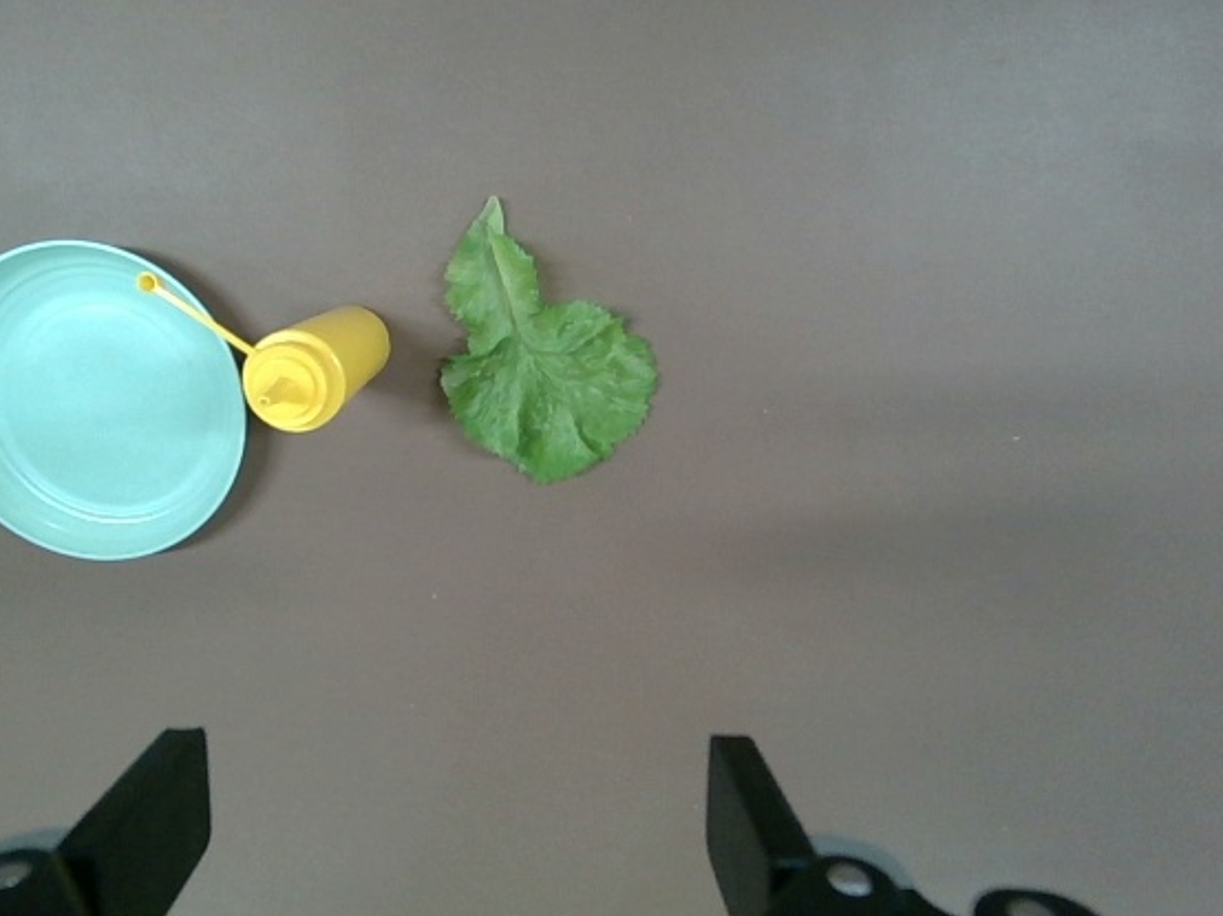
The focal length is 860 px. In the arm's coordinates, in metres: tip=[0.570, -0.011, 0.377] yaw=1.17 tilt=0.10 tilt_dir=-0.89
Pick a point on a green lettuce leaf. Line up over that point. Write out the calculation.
Green lettuce leaf: pixel (552, 385)
Going straight down, the gripper lands at: (526, 417)
Gap right in the picture ≈ 0.016 m
Gap up in the picture ≈ 0.020 m
Picture right, in the arm's axes = (cos(yaw), sin(yaw)) = (cos(1.17), sin(1.17)) = (0.390, 0.921)
Picture up, in the arm's axes = (-sin(yaw), cos(yaw)) = (-0.921, 0.390)
Move = gap right · picture right + gap up · picture up = 0.016 · (0.390, 0.921) + 0.020 · (-0.921, 0.390) = (-0.012, 0.023) m
New position = tip + move = (0.570, -0.011) + (-0.012, 0.023) = (0.558, 0.012) m
Distance to move = √((-0.012)² + 0.023²) = 0.026 m
Already lined up (within 0.02 m)? 0.026 ≥ 0.02, so no
